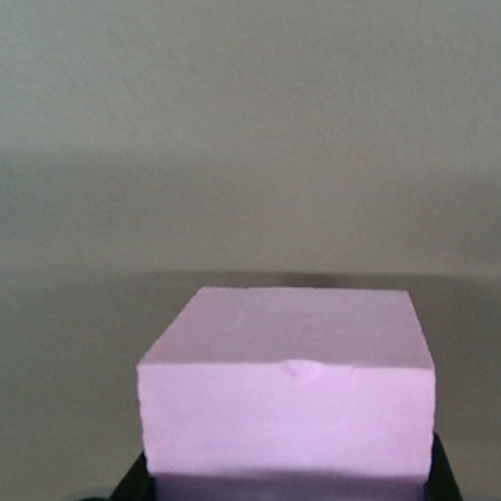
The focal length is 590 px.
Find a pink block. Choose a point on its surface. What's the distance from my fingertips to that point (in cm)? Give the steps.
Where the fingertips would meet: pixel (297, 476), depth ≈ 16.4 cm
Pink block: pixel (287, 398), depth ≈ 11.9 cm
Forward = object depth - fingertip depth = 11.9 - 16.4 = -4.5 cm
Right of the fingertips ≈ 0.1 cm
Down from the fingertips ≈ -3.3 cm
Distance = √(forward² + right² + down²) = √((-4.5)² + 0.1² + (-3.3)²) = 5.6 cm
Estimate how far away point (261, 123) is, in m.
0.214
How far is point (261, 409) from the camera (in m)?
0.119
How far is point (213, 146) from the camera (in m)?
0.215
